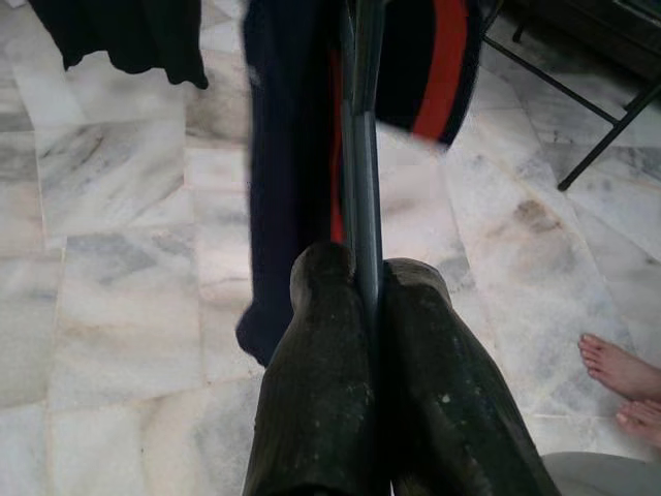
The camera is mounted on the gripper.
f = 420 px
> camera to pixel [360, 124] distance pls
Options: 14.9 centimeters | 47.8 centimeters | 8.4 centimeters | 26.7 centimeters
8.4 centimeters
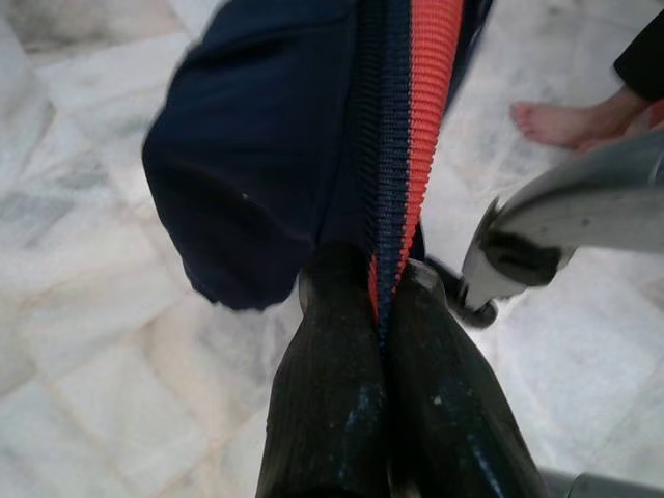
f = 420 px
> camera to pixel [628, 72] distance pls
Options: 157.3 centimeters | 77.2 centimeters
77.2 centimeters
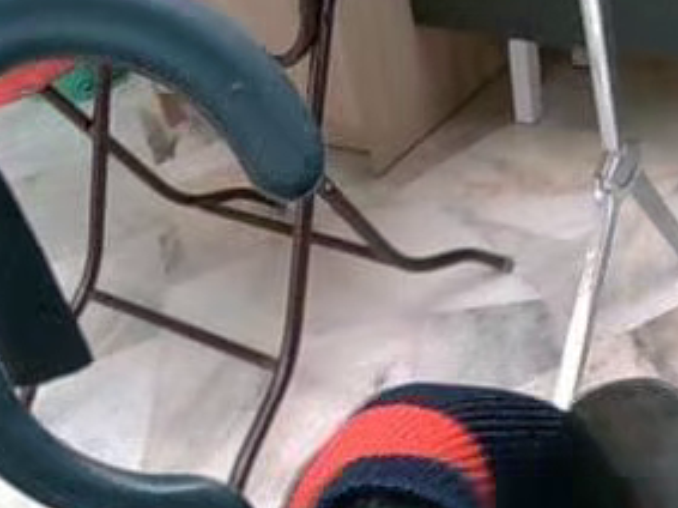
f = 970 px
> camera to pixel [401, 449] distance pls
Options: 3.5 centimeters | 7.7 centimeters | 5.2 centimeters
7.7 centimeters
